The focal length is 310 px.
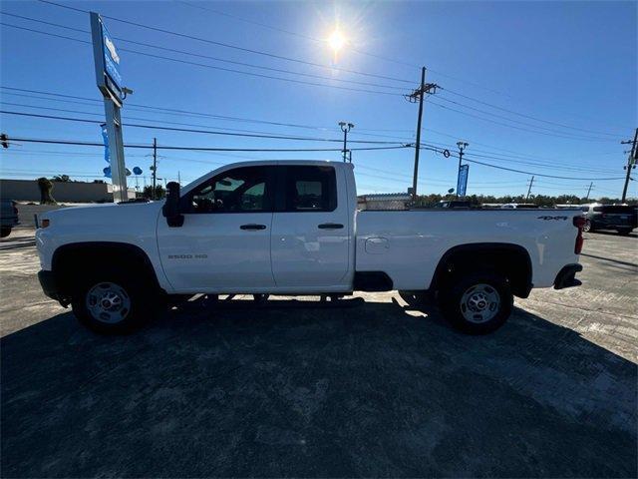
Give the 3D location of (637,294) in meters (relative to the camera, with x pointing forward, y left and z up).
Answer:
(5.70, -5.90, -1.02)

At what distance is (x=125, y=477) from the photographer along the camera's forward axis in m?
1.90

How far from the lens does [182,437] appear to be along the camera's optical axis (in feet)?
7.29

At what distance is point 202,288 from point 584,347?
14.9 ft

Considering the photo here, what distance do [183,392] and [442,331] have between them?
120 inches

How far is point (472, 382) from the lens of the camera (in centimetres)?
288

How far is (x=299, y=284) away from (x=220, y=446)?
187 cm

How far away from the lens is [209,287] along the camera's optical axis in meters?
3.70

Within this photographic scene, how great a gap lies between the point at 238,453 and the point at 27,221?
27608 millimetres

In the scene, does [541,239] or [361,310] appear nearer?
[541,239]

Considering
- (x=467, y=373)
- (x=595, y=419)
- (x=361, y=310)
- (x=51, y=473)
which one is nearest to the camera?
(x=51, y=473)

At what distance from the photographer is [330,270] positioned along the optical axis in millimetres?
3648

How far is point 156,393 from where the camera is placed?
2701 millimetres

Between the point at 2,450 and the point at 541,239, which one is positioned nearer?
the point at 2,450

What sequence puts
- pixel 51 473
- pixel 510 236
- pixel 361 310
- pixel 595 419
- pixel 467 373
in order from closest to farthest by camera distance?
pixel 51 473
pixel 595 419
pixel 467 373
pixel 510 236
pixel 361 310

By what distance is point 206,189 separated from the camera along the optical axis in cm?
363

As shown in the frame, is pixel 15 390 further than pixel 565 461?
Yes

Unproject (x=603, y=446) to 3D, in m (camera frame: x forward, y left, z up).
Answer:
(2.18, -2.01, -1.46)

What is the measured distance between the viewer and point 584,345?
364 centimetres

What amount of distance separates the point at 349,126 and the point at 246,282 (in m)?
37.7

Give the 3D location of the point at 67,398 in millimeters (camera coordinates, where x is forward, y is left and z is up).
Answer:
(2631, 2152, -1360)

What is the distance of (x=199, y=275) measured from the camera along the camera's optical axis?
361 centimetres

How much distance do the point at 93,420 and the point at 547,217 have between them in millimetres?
4948
